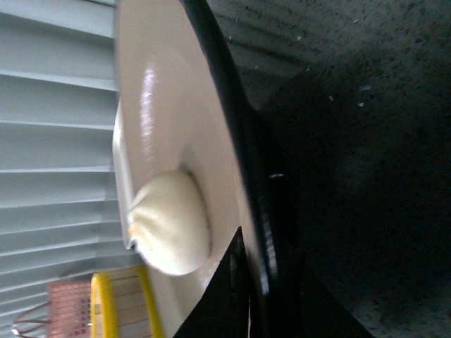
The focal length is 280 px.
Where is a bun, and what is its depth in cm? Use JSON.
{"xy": [173, 225], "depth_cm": 14.9}
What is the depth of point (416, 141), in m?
0.091
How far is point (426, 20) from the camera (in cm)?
8.8
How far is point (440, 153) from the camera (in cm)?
8.6
